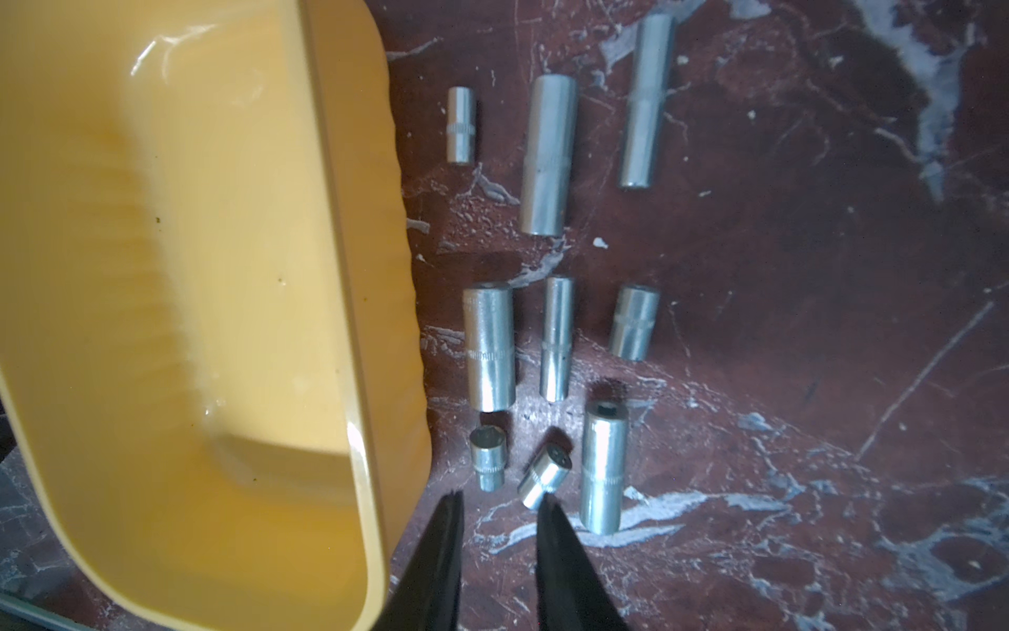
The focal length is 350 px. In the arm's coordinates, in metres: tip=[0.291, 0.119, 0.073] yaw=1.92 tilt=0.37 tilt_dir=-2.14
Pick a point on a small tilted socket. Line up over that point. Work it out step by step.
Small tilted socket: pixel (543, 476)
Going straight down, the gripper lands at: (533, 406)
Gap right in the image ≈ 0.006 m
Gap up in the image ≈ -0.024 m
Image right, in the arm's axes = (cos(yaw), sin(yaw)) = (cos(1.92), sin(1.92)) = (-0.342, 0.940)
Image up, in the arm's axes = (-sin(yaw), cos(yaw)) = (-0.940, -0.342)
Move = gap right * image right + gap up * image up = 0.006 * (-0.342, 0.940) + (-0.024) * (-0.940, -0.342) = (0.021, 0.014) m
Target = tip + move = (0.291, 0.119) + (0.021, 0.014) = (0.312, 0.133) m
Length of the move = sqrt(0.021^2 + 0.014^2) = 0.025 m
Lined up before moving (within 0.02 m)? 0.025 >= 0.02, so no
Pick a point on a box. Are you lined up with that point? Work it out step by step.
Box: pixel (242, 263)
Going straight down, the gripper lands at: (533, 406)
Gap right in the image ≈ -0.145 m
Gap up in the image ≈ 0.057 m
Image right, in the arm's axes = (cos(yaw), sin(yaw)) = (cos(1.92), sin(1.92)) = (-0.342, 0.940)
Image up, in the arm's axes = (-sin(yaw), cos(yaw)) = (-0.940, -0.342)
Move = gap right * image right + gap up * image up = -0.145 * (-0.342, 0.940) + 0.057 * (-0.940, -0.342) = (-0.004, -0.156) m
Target = tip + move = (0.291, 0.119) + (-0.004, -0.156) = (0.287, -0.037) m
Length of the move = sqrt((-0.004)^2 + (-0.156)^2) = 0.156 m
Lined up (within 0.02 m)? 0.156 >= 0.02, so no
